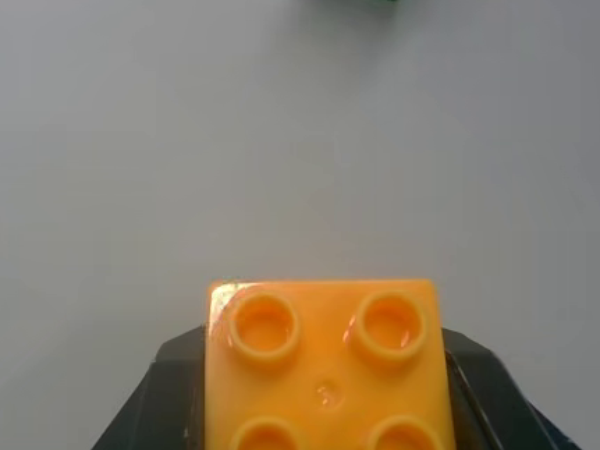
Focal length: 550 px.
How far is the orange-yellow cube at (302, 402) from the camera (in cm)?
7.5
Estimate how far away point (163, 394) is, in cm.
7.2
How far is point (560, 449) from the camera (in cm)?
6.3
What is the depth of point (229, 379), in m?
0.075
